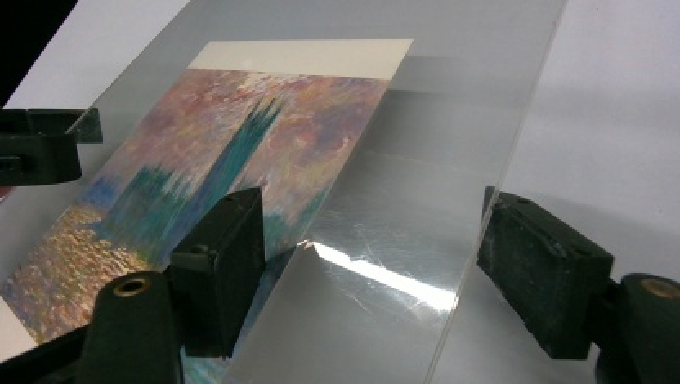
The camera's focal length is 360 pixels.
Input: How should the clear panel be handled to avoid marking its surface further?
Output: Hold it gently by the edges.
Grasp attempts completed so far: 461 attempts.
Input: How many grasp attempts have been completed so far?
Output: 461 attempts.
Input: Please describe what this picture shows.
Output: A scratched, transparent panel lies over a colourful print of a painting on a pale surface, with black gripper parts visible around it.
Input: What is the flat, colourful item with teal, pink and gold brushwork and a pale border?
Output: It is a printed picture of a painting.
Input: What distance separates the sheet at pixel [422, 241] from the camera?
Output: 104 mm
